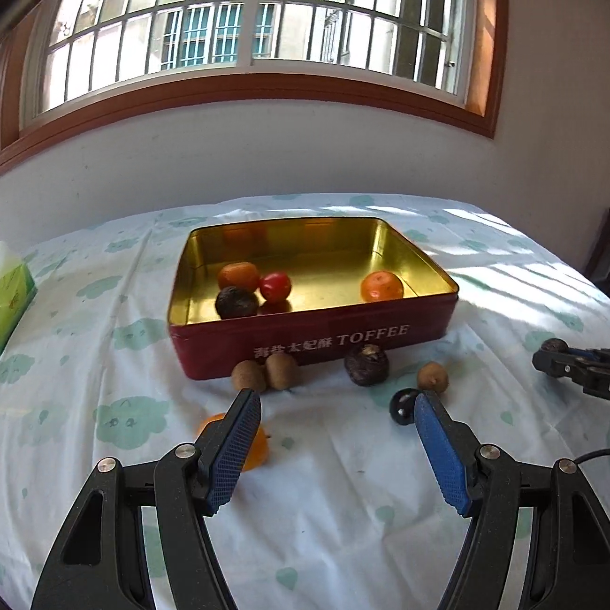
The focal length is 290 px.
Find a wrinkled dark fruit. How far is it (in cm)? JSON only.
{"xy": [234, 301], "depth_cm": 22.7}
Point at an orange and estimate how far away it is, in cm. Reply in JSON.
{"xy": [380, 285], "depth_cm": 26.1}
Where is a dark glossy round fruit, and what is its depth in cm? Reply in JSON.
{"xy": [404, 401], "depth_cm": 17.5}
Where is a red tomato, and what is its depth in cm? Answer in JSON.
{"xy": [276, 285], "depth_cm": 26.0}
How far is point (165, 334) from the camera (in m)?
0.225
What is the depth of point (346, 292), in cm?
30.2
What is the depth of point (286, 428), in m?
0.174
